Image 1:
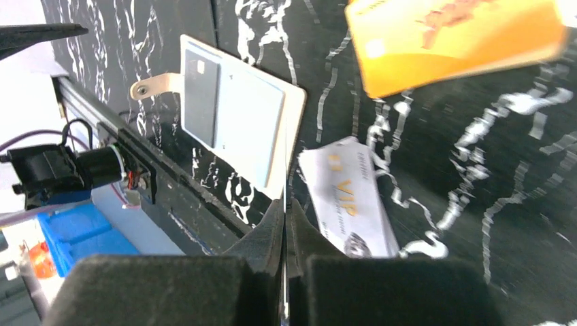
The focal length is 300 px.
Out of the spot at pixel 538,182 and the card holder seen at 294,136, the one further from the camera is the card holder seen at 294,136.
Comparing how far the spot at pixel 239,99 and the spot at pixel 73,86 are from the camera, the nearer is the spot at pixel 239,99.
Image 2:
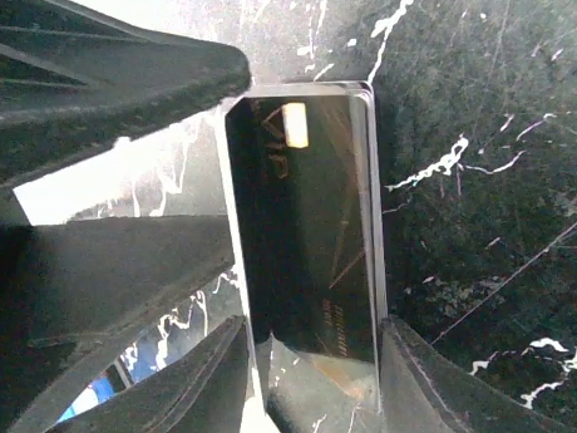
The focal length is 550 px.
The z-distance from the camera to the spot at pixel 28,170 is 0.114 m.
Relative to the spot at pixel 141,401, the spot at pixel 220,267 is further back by 0.092 m.
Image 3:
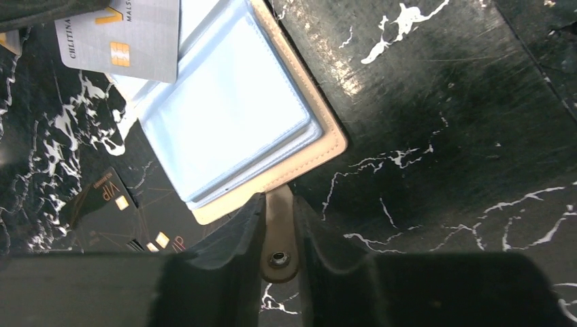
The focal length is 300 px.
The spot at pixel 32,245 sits 0.311 m from the camera.
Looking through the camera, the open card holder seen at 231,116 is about 0.142 m away.
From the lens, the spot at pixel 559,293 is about 0.116 m away.
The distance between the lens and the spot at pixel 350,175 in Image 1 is 0.199 m.
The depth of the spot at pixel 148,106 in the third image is 0.165 m.
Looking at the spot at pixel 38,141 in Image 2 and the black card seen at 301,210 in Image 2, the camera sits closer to the spot at pixel 38,141 in Image 2.
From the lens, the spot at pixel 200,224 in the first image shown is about 0.397 m away.
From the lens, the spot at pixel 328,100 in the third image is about 0.130 m away.
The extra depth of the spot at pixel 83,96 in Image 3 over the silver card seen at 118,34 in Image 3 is 0.058 m.
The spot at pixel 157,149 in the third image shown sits 0.172 m from the camera.
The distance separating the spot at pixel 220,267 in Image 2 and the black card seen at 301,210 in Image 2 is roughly 0.039 m.
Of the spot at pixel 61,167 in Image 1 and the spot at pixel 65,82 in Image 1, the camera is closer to the spot at pixel 61,167 in Image 1.
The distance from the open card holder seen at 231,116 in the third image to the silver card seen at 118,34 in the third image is 0.067 m.
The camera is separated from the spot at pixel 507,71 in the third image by 0.101 m.
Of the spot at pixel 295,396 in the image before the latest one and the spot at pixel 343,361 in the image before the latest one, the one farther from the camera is the spot at pixel 295,396 in the image before the latest one.
